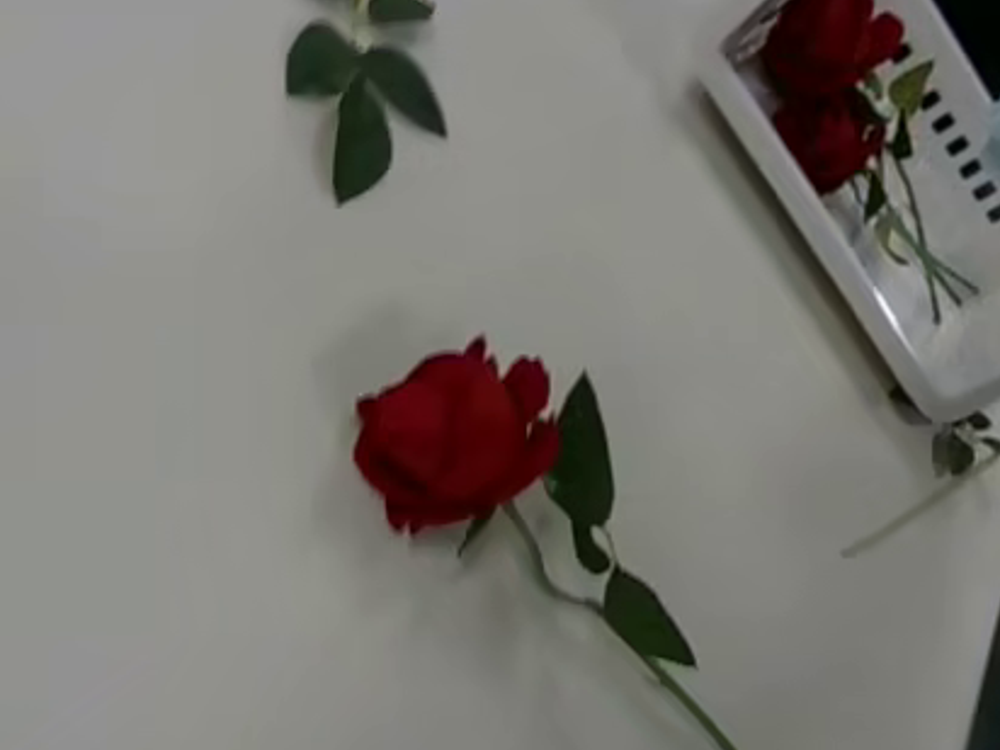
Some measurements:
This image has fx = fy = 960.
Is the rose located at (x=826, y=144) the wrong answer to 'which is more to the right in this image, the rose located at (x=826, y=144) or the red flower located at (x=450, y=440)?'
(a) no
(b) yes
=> (a)
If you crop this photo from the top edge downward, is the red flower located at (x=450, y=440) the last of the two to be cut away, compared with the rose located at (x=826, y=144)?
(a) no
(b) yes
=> (b)
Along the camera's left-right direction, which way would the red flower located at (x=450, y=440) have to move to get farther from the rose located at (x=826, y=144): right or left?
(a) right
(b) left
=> (b)
